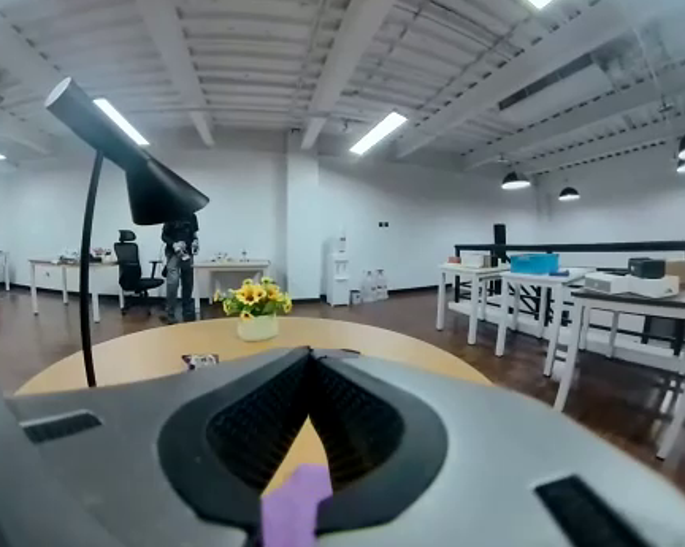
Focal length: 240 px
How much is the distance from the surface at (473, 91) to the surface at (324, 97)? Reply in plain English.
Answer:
The distance separating the surface at (473, 91) and the surface at (324, 97) is roughly 1.89 m.
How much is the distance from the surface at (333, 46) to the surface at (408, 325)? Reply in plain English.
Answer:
The distance separating the surface at (333, 46) and the surface at (408, 325) is roughly 3.12 m.
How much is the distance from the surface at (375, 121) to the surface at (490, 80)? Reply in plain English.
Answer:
The distance separating the surface at (375, 121) and the surface at (490, 80) is roughly 1.69 m.
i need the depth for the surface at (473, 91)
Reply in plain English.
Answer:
The distance between the lens and the surface at (473, 91) is 2.30 m.
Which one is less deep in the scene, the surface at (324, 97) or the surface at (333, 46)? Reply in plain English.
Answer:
Of the surface at (324, 97) and the surface at (333, 46), nearest the camera position is the surface at (333, 46).
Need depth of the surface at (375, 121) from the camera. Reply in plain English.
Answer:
The range from the camera to the surface at (375, 121) is 3.15 m.
